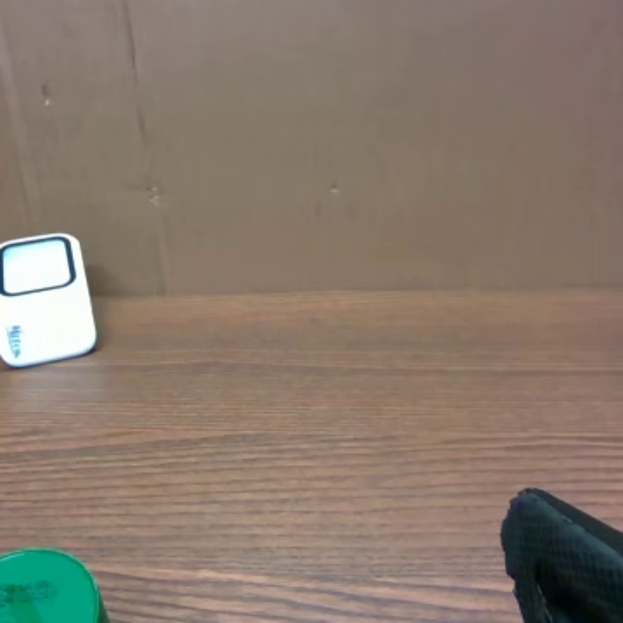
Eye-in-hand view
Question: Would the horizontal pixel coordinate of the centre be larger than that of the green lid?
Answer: yes

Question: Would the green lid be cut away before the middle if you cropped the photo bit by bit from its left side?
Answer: yes

